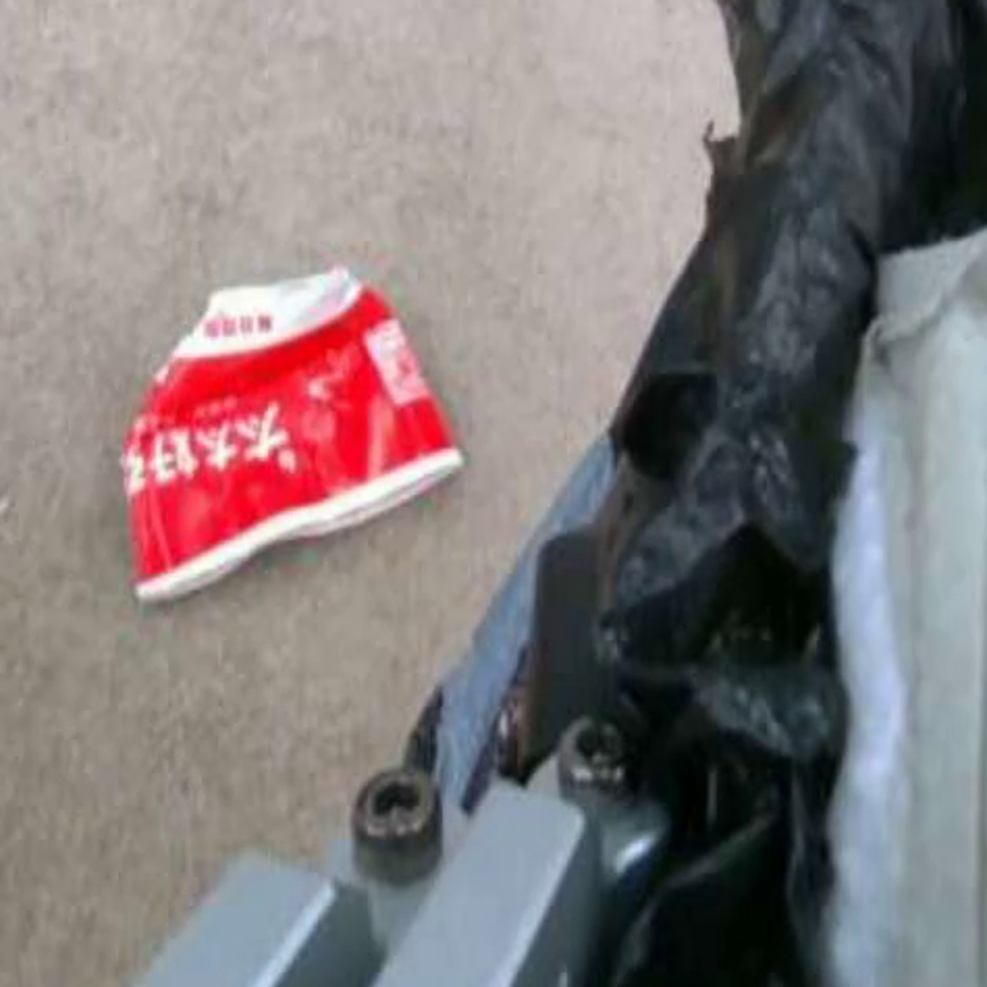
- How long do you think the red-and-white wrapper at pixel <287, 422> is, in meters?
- Maybe 0.15 m.
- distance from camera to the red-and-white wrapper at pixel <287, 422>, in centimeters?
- Looks like 50 cm.
